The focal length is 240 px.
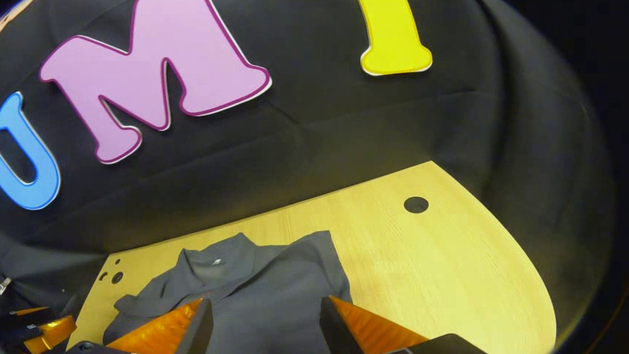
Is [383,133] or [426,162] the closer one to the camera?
[383,133]

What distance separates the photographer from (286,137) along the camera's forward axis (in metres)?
0.419

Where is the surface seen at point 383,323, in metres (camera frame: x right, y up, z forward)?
(0.041, -0.082, 0.097)

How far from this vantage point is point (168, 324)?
0.080m

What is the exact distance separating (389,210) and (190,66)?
0.474 meters

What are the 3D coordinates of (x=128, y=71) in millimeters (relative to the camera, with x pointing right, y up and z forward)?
(-261, 199, 238)

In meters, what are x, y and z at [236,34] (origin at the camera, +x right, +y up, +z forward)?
(-0.095, 0.242, 0.272)

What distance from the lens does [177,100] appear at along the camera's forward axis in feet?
0.988

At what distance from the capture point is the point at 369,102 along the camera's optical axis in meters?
0.415

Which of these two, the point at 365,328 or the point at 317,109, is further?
the point at 317,109

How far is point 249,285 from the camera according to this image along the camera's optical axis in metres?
0.376

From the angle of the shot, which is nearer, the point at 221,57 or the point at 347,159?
the point at 221,57

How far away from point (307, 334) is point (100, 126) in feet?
1.660

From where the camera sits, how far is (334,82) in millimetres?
372

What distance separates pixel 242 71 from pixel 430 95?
0.377 meters

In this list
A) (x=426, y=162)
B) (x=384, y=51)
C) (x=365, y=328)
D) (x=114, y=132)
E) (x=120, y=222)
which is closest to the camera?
(x=365, y=328)

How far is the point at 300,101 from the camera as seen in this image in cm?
37.6

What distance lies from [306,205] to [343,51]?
0.393 meters

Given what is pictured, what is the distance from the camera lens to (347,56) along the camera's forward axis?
0.345 meters

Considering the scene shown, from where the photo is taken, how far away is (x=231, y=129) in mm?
369

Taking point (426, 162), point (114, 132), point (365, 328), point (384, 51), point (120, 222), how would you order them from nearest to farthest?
point (365, 328), point (114, 132), point (384, 51), point (120, 222), point (426, 162)

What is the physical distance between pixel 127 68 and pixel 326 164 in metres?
0.428

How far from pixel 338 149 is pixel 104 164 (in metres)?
0.469
